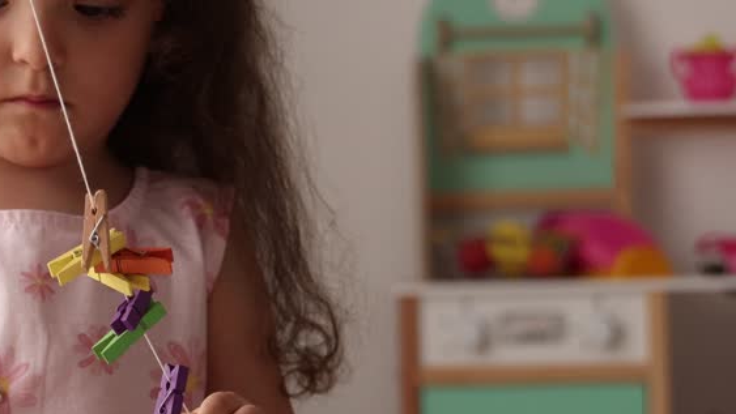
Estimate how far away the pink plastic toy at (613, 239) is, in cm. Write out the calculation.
Opposite edges: (538, 223), (671, 271)
True span ≈ 25.0 cm
Apparent span = √((671 − 538)² + (271 − 223)²) = 141 px
Focal length ≈ 2330 px
Distance = focal length × true span / apparent span = 2330 × 25.0 / 141 = 413.1 cm
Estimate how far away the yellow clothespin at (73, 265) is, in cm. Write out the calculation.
Opposite edges: (50, 276), (124, 235)
True span ≈ 3.6 cm
Apparent span = √((124 − 50)² + (276 − 235)²) = 85 px
Distance = focal length × true span / apparent span = 2330 × 3.6 / 85 = 98.7 cm
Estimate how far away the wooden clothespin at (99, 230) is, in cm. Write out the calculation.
Opposite edges: (100, 190), (105, 271)
True span ≈ 3.5 cm
Apparent span = √((105 − 100)² + (271 − 190)²) = 81 px
Distance = focal length × true span / apparent span = 2330 × 3.5 / 81 = 100.7 cm
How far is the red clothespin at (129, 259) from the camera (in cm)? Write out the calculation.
Opposite edges: (94, 265), (172, 266)
True span ≈ 3.3 cm
Apparent span = √((172 − 94)² + (266 − 265)²) = 78 px
Distance = focal length × true span / apparent span = 2330 × 3.3 / 78 = 98.6 cm
